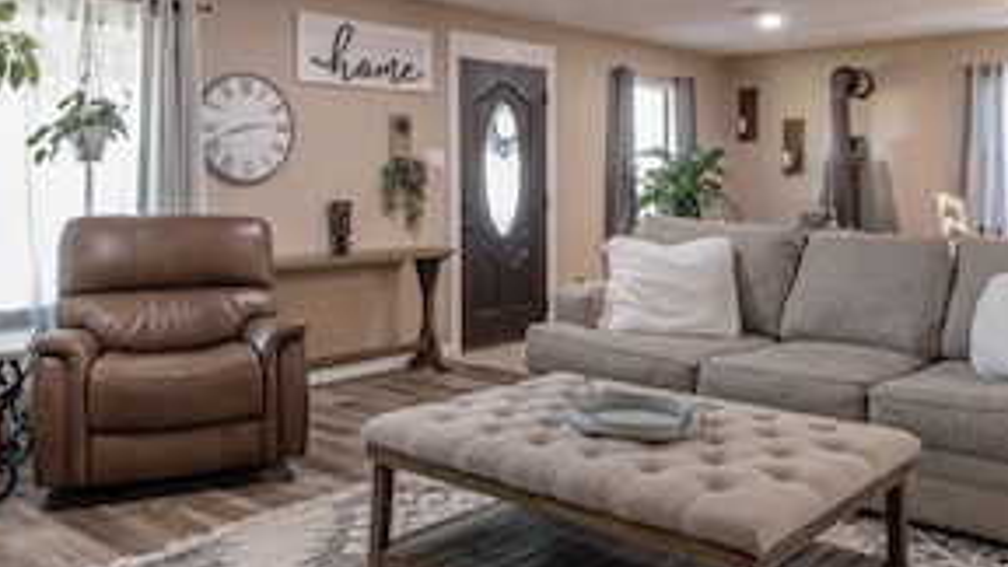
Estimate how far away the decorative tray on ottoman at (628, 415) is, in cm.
251.2
